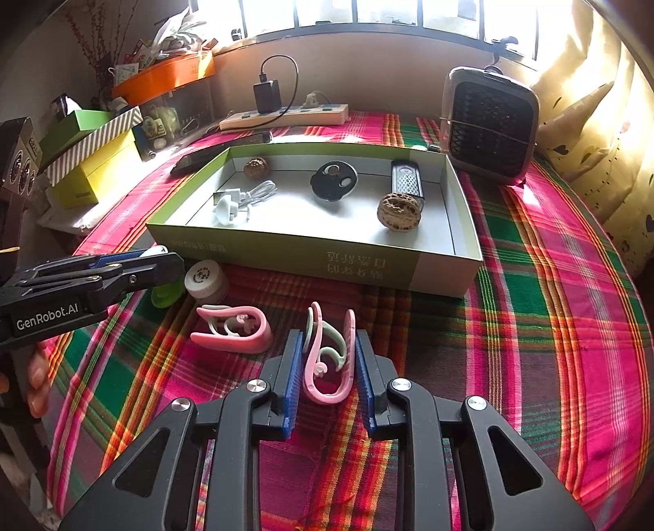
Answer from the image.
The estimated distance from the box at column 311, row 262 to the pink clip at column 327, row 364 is 6 centimetres.
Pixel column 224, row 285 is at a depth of 15 centimetres.
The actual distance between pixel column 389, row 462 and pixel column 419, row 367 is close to 5 centimetres.
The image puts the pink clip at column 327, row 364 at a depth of 11 centimetres.
